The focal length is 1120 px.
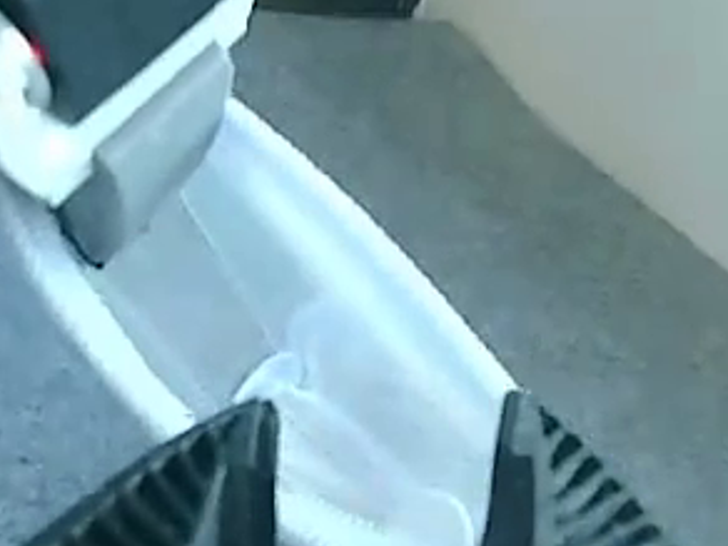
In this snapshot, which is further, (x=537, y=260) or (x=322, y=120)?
(x=322, y=120)

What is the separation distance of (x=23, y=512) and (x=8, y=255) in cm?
12.8

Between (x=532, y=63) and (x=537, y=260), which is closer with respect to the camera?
(x=537, y=260)

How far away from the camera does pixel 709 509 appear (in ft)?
1.345

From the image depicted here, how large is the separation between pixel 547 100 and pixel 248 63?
0.188 meters

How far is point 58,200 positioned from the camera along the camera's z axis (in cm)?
15.0

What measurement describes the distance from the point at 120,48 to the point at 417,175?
0.437 meters

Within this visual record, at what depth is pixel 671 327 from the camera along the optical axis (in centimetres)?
51.3

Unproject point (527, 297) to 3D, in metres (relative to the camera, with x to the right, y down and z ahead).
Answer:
(0.072, 0.011, 0.499)

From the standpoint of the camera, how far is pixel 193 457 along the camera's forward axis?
0.117 metres

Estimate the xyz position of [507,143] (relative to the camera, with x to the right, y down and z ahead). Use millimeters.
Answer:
(82, -74, 641)

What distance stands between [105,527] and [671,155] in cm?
54.8

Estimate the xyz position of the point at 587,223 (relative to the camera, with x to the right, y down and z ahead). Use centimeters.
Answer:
(11.6, -2.6, 58.1)

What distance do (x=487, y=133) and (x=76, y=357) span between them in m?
0.334

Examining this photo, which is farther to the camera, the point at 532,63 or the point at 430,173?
the point at 532,63

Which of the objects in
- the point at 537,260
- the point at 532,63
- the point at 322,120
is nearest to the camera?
the point at 537,260

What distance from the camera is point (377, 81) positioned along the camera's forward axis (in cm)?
66.5

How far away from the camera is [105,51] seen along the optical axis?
0.138 m

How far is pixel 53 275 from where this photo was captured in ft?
0.546

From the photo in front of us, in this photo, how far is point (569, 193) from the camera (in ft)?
1.989

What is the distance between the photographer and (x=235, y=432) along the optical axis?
122 millimetres

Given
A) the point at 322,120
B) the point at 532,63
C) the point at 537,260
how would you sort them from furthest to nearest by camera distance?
the point at 532,63, the point at 322,120, the point at 537,260

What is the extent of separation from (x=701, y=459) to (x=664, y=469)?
2.2cm
